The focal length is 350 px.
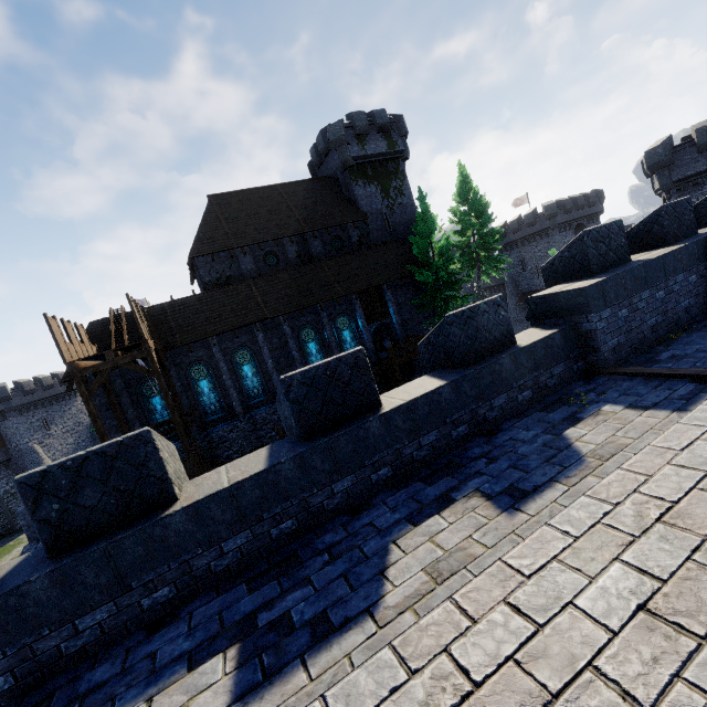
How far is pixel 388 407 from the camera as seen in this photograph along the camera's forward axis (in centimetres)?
533

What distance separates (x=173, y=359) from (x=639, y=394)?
24.0 metres

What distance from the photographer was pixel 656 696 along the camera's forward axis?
1215mm

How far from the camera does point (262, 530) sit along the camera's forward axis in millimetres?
4457

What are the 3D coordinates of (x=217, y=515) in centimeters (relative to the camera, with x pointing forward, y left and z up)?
(425, 164, -194)

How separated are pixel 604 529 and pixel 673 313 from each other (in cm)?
797

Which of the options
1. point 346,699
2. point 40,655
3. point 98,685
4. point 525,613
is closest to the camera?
point 346,699

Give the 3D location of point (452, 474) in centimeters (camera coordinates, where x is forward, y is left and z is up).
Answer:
(494, -138, -169)

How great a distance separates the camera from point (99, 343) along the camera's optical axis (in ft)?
72.2

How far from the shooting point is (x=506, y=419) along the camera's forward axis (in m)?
6.07

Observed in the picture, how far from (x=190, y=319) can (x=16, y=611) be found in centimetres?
2237

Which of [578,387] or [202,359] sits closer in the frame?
[578,387]

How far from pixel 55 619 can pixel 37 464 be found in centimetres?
5590

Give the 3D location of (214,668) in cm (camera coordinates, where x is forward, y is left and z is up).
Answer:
(310, 121, -276)

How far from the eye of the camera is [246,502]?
4.38 meters

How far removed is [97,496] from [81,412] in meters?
61.4

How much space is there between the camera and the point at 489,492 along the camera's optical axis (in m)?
4.29

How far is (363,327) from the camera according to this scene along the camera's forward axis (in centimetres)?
2802

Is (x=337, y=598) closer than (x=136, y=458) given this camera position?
Yes

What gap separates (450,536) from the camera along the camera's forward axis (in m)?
3.78

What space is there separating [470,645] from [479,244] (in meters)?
30.7

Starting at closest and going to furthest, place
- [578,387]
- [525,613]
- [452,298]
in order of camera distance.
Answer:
1. [525,613]
2. [578,387]
3. [452,298]
